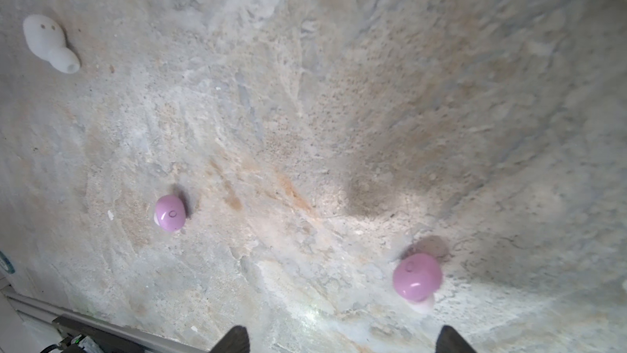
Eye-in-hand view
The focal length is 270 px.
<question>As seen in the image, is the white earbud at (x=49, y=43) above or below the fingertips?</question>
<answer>above</answer>
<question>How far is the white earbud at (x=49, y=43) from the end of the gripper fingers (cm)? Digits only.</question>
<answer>20.4</answer>
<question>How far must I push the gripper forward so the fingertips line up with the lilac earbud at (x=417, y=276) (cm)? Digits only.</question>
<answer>1.8</answer>
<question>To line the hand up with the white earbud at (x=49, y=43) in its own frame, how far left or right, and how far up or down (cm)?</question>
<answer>left by 15.7 / up by 8.8</answer>
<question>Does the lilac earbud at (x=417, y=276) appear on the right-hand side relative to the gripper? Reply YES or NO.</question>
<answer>YES</answer>
